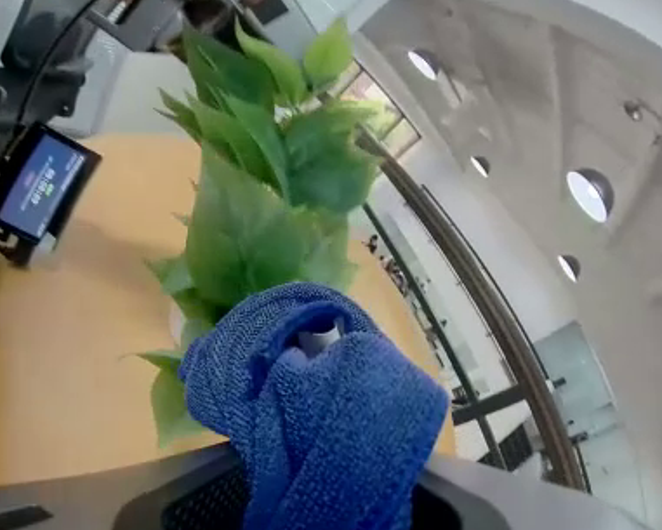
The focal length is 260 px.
Operator: Does the surface at (141, 259) fall at a range of less than 0.7m from the camera?
Robot: yep
Operator: Estimate the real-world distance between the surface at (101, 358) and the surface at (200, 468).
Robot: about 0.213m
Operator: Which is nearest the camera out of the surface at (174, 176) and the surface at (555, 325)?
Robot: the surface at (174, 176)
